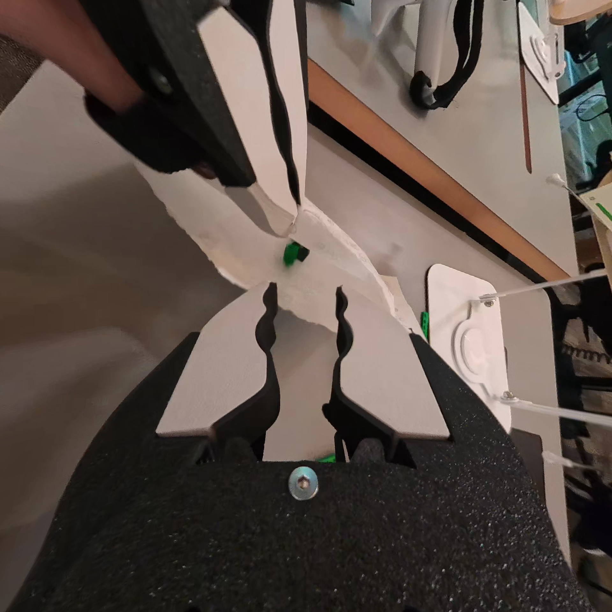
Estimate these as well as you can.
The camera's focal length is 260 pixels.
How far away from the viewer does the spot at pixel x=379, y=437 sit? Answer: The depth is 0.062 metres.
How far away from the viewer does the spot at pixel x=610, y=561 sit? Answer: The depth is 1.859 metres.
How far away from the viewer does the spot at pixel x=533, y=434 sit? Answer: The depth is 0.395 metres.
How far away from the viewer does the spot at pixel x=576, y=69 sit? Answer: The depth is 2.848 metres.
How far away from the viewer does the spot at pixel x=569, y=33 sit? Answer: The depth is 2.563 metres.
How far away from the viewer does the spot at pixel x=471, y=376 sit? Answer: The depth is 0.337 metres.
